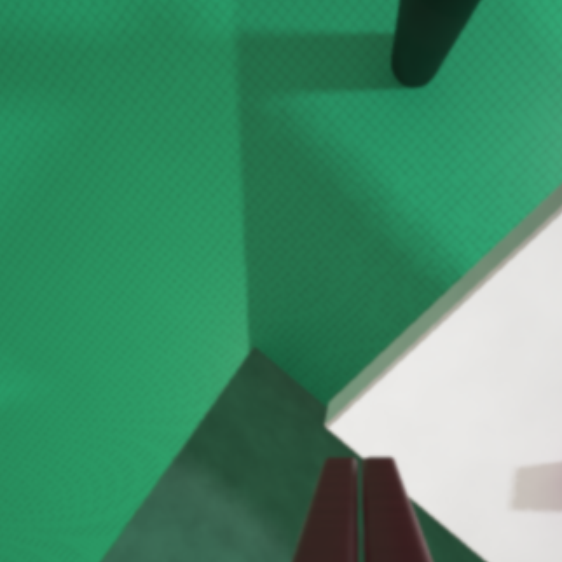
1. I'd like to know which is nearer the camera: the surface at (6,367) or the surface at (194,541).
surface at (194,541)
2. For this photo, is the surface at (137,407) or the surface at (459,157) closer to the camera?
surface at (459,157)
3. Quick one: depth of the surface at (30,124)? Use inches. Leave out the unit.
38.0
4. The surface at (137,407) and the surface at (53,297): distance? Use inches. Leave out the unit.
12.0
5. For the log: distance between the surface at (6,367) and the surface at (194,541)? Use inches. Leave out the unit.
31.6
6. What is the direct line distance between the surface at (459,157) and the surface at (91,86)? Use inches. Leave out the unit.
28.1
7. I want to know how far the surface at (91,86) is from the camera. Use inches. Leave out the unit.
36.3
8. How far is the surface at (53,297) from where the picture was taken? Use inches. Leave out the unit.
41.3
